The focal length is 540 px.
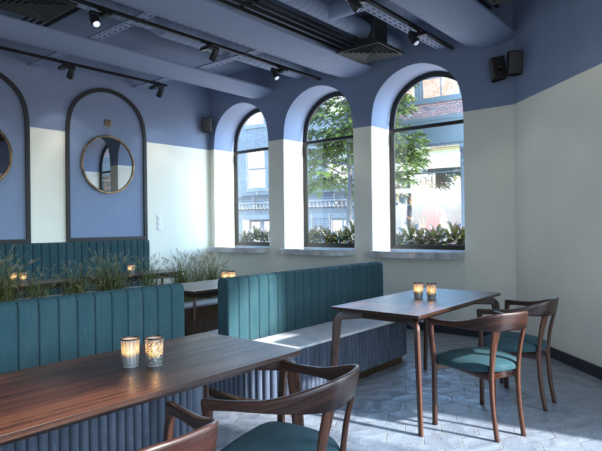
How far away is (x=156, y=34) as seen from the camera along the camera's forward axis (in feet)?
20.3

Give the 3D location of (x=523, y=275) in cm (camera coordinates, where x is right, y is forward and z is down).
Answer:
(244, 594, 55)

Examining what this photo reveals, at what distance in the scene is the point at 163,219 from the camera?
8.68 m

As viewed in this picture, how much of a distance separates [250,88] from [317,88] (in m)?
1.02

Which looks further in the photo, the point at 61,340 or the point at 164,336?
the point at 164,336

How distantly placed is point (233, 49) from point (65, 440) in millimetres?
5036

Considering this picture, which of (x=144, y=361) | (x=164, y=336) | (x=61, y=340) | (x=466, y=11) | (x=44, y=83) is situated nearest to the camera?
(x=144, y=361)

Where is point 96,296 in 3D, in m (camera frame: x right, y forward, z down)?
(-1.22, 3.22, 0.42)

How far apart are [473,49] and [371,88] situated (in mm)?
1436

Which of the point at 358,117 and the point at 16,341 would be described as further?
the point at 358,117

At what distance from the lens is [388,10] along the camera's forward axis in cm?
537

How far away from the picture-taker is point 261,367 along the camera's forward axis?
8.25ft

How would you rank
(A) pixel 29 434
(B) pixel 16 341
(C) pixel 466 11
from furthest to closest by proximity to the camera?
(C) pixel 466 11, (B) pixel 16 341, (A) pixel 29 434

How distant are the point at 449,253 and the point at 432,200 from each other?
114cm

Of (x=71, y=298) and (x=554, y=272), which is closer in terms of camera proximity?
(x=71, y=298)

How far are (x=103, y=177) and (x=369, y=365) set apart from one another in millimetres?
5061

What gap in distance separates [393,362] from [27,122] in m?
5.50

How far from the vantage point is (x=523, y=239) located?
5.92m

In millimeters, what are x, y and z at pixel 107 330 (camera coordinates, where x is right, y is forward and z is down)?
(-1168, 3261, 632)

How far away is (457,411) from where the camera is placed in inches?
152

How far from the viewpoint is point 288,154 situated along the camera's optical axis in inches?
331

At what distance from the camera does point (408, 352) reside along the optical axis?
18.5ft

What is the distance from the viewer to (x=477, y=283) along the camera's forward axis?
6.39 metres
